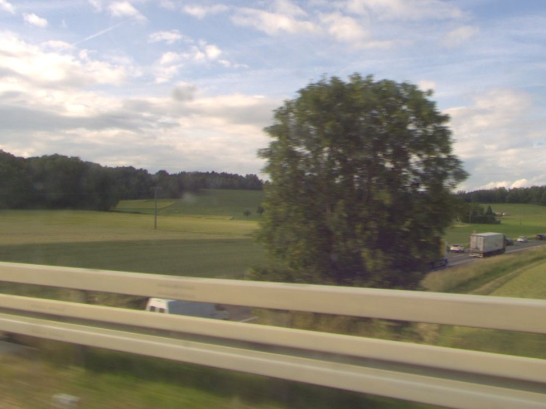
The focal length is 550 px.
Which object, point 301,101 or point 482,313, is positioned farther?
point 482,313

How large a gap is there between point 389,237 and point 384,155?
6.72 metres

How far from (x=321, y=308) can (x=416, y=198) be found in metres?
6.33

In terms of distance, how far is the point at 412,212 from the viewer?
23615 millimetres

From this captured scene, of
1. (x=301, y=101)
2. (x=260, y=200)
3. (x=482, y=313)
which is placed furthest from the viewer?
(x=482, y=313)

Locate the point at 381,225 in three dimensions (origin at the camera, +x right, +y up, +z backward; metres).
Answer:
(5.13, -0.94, -25.25)

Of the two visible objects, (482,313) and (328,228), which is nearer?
(328,228)

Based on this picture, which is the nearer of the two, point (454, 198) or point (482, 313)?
point (454, 198)

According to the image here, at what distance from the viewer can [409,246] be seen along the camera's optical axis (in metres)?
23.7

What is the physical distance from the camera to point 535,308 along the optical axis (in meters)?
39.1

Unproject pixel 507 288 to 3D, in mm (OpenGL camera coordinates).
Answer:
(22166, -7659, -50029)

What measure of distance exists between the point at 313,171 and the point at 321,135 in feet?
13.9

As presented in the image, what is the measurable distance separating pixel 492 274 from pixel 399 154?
4690 cm

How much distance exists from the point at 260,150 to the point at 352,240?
612 centimetres

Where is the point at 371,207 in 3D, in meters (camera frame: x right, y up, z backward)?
(4.64, -0.13, -25.19)

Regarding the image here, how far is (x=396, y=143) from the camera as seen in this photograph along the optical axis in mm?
24478

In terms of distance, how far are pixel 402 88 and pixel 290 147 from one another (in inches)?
239

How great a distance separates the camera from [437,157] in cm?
2453

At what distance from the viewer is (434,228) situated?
23234 millimetres

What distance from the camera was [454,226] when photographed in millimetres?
27188

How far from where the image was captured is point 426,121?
23.2 m

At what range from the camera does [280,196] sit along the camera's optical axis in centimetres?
2471

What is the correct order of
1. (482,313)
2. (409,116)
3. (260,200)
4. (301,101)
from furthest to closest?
(482,313)
(260,200)
(301,101)
(409,116)
